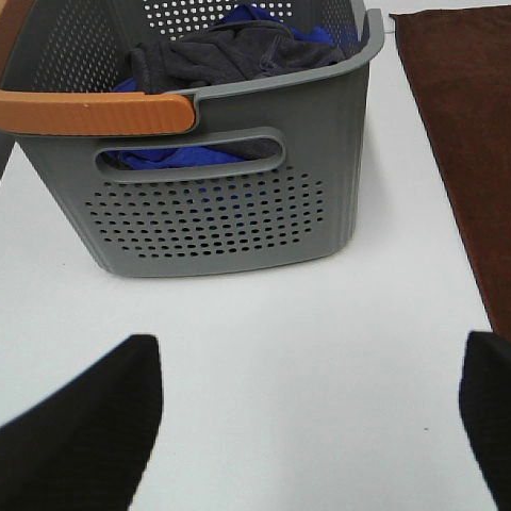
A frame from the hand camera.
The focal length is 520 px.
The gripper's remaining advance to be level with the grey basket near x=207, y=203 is 259 millimetres.
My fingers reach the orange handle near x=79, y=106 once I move 129 millimetres to the left, 32 millimetres up and 208 millimetres forward.
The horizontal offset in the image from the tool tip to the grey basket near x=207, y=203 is 70 millimetres to the left.
